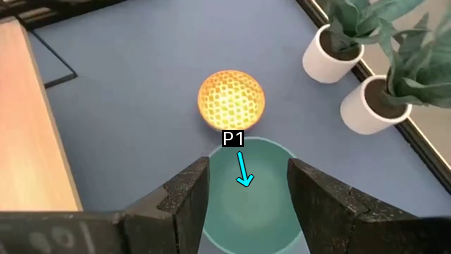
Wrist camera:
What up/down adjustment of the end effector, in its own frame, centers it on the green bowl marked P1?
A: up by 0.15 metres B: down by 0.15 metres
B
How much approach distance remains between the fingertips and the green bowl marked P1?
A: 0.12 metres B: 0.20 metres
B
